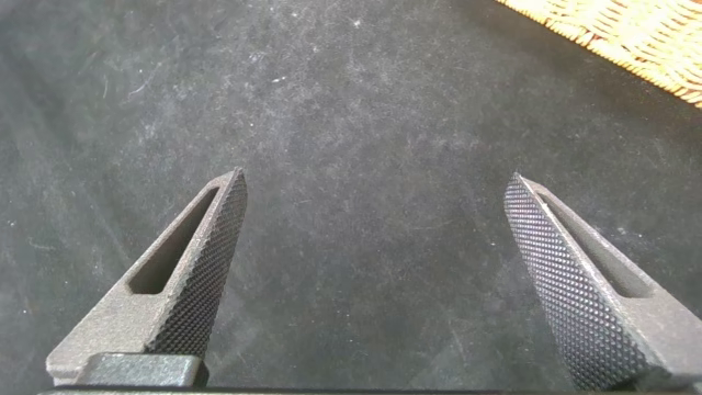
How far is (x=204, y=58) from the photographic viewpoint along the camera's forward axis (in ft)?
0.960

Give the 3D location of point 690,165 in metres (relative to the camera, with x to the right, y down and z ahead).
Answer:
(0.192, -0.020, 0.198)

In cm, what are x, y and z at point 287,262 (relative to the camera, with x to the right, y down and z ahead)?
(-3.9, 4.0, 23.2)

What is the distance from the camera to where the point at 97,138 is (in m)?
0.292

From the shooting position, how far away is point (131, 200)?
0.884ft

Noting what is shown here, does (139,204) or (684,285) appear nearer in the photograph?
(684,285)

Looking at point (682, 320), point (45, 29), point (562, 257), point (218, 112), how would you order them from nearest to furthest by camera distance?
point (682, 320), point (562, 257), point (218, 112), point (45, 29)

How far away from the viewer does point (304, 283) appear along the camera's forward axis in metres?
0.226

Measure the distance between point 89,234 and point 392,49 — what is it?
26.6 cm

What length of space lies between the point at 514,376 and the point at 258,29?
303mm

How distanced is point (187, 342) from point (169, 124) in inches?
9.50

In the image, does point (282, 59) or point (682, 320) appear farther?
point (282, 59)

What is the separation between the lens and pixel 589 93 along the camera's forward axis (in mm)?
221

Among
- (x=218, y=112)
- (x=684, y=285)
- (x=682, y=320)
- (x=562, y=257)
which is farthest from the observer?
(x=218, y=112)

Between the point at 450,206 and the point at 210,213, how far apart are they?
0.510ft

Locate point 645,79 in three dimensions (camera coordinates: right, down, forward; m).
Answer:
(0.182, -0.075, 0.216)

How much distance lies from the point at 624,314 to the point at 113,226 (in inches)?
11.98

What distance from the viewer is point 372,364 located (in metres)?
0.205

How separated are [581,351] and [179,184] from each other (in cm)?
26.1

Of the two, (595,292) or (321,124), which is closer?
(595,292)

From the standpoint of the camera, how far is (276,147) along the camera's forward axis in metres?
0.257

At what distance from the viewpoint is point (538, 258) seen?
105mm

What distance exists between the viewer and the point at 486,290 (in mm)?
203
